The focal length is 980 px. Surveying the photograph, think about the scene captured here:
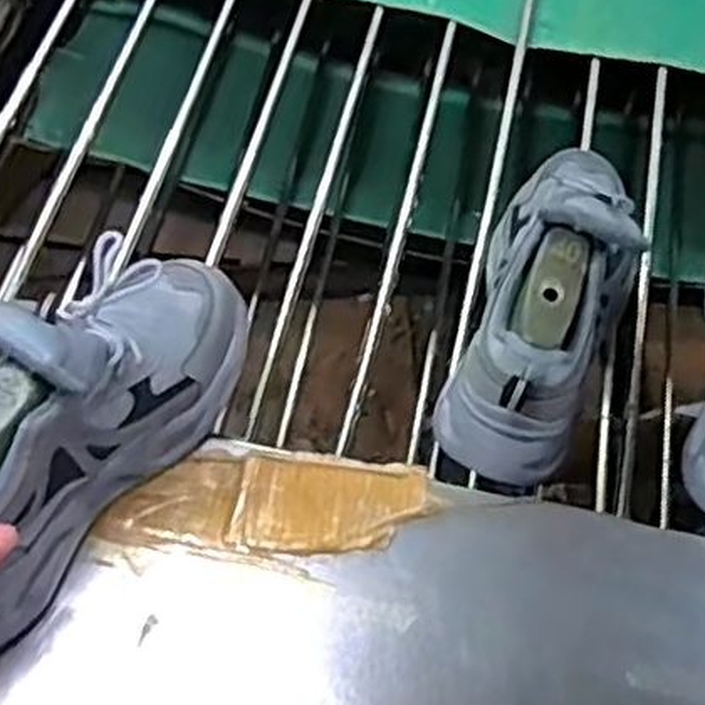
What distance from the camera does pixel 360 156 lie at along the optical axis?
4.293ft

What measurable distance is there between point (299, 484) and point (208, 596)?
3.73 inches

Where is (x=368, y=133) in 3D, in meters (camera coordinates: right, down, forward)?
(0.023, -0.289, 1.314)

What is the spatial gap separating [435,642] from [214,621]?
14.2cm

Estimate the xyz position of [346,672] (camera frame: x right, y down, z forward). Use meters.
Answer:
(-0.003, 0.202, 0.614)

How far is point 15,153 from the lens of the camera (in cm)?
124.6

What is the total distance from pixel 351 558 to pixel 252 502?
7.6 cm

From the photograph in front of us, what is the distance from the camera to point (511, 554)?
2.142 feet

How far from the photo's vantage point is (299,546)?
0.651 m

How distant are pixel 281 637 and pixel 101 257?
0.262 meters

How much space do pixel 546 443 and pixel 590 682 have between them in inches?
6.38

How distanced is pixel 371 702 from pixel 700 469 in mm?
294

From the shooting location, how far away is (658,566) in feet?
2.137

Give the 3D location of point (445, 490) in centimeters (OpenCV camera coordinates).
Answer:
(6.5, 9.6, 67.5)

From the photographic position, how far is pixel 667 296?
1.193m

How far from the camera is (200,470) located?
0.673 m

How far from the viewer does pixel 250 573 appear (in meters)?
0.641

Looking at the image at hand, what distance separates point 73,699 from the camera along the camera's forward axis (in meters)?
0.604
